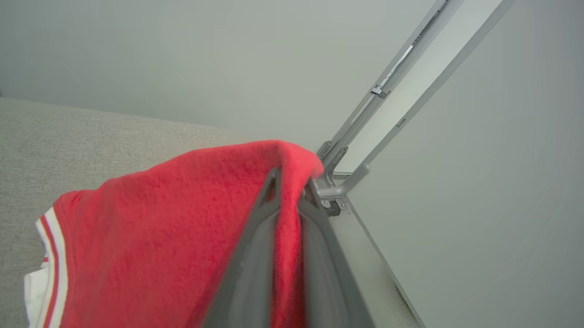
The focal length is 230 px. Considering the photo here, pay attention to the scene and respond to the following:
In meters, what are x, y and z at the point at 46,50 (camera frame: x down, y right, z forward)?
(-0.230, -0.505, 0.434)

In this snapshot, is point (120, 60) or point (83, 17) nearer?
point (83, 17)

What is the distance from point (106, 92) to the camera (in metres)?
0.53

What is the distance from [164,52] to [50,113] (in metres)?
0.31

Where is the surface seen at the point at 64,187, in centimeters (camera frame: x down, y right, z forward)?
(2.6, -22.0, 20.9)

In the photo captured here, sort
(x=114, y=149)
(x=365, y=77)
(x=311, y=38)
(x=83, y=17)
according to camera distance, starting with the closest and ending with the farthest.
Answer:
(x=114, y=149), (x=83, y=17), (x=311, y=38), (x=365, y=77)

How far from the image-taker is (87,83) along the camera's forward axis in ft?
1.65

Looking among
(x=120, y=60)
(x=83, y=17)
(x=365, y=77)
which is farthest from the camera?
(x=365, y=77)

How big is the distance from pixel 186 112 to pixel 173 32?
0.681 ft

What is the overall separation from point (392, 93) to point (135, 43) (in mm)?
760

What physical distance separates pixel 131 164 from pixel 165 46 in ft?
1.23

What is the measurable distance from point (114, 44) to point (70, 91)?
16.1 cm

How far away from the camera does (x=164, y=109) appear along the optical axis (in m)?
0.61

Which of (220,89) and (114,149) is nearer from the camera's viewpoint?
(114,149)

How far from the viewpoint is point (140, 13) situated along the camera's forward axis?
0.45 metres

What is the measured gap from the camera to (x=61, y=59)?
45.4 centimetres

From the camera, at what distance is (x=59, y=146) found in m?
0.24

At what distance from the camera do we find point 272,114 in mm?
721

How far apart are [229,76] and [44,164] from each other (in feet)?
1.50

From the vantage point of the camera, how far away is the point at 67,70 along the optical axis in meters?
0.47

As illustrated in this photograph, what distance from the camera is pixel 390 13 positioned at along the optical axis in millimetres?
596

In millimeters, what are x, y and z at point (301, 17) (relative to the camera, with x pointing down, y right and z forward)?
(-359, 27, 554)

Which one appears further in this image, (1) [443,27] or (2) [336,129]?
(2) [336,129]
